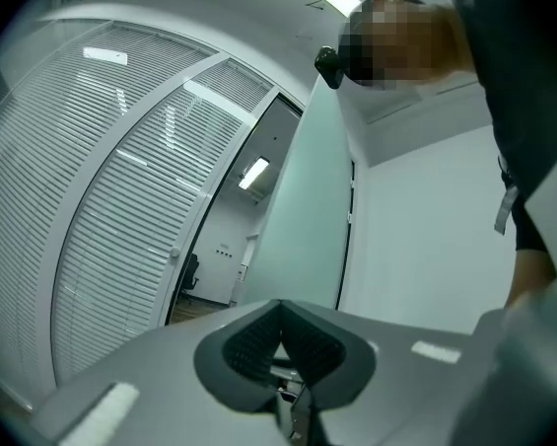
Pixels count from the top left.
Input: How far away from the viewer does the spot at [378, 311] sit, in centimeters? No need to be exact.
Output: I'd say 67 centimeters.
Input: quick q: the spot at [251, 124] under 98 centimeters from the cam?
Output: yes
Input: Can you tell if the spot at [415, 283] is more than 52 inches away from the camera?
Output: no
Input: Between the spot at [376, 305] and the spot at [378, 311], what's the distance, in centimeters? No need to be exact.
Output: 4 centimeters
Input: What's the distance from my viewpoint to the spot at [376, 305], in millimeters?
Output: About 691 millimeters.
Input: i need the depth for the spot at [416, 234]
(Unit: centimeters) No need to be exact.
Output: Somewhere near 68 centimeters.
